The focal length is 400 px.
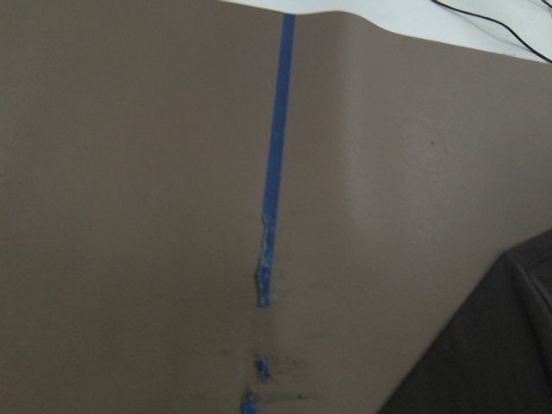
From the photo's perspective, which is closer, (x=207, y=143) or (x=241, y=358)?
(x=241, y=358)

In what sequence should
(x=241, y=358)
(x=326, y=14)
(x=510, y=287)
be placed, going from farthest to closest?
(x=326, y=14), (x=510, y=287), (x=241, y=358)

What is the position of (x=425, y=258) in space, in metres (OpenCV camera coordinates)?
(0.089, 0.029, 0.239)

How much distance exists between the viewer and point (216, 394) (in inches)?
7.43

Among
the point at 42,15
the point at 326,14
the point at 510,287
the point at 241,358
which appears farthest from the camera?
the point at 326,14

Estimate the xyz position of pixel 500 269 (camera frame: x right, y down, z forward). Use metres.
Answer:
(0.137, 0.037, 0.244)

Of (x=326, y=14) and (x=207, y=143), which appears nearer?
(x=207, y=143)

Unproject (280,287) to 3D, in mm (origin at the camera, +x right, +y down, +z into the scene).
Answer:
(2, 42, 216)

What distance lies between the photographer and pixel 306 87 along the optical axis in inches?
10.94

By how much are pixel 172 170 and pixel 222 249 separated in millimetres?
56

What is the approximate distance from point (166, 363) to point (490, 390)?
16.8 cm

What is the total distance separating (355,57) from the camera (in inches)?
11.75

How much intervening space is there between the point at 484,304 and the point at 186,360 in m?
0.169

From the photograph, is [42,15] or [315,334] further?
[42,15]

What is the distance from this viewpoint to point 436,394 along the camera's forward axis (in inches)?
8.12

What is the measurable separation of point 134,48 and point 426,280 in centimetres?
23.6

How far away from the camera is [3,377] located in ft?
0.579

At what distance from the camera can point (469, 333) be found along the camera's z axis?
8.79 inches

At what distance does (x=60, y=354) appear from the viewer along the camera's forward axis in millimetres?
185

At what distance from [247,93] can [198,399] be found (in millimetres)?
185

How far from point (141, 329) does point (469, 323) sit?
0.581 feet

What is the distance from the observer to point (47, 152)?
0.225 meters

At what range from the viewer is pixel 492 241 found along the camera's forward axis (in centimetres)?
25.2
